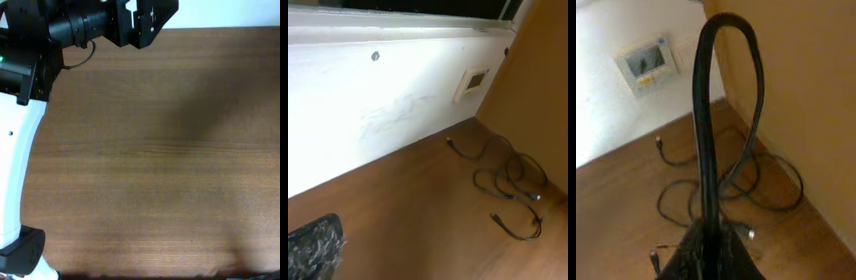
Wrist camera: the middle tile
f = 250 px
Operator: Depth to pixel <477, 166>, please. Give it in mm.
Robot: 856 millimetres
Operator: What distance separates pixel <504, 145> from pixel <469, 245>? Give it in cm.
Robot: 48.4 centimetres
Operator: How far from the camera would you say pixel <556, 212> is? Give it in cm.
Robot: 80.7 centimetres
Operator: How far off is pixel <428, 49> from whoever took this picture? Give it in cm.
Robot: 58.0 centimetres
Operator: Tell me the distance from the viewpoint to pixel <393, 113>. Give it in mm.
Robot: 661 millimetres
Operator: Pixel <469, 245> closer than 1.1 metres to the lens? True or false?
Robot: true
